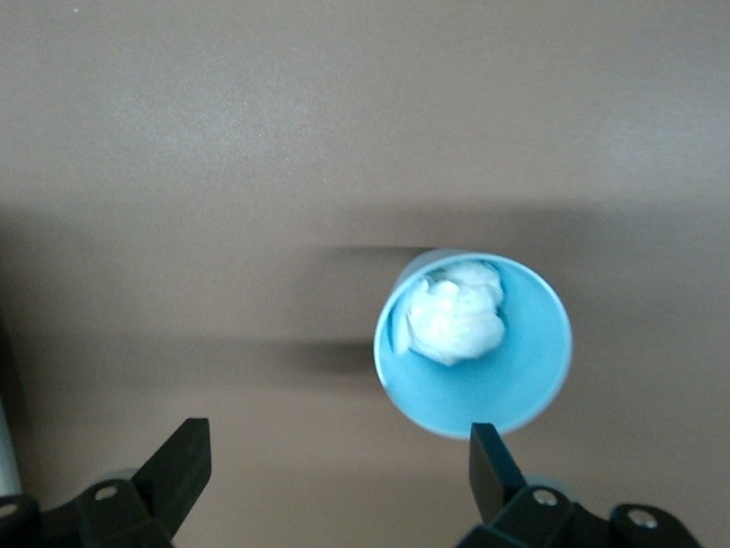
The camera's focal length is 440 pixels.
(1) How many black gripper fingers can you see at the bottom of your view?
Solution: There are two black gripper fingers in view.
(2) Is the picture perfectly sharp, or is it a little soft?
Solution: The picture is a little soft rather than perfectly sharp.
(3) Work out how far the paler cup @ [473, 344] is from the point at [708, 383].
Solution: 15.9 centimeters.
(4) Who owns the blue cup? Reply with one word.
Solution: Unknown
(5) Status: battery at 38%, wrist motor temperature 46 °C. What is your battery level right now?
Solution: It's at 38%.
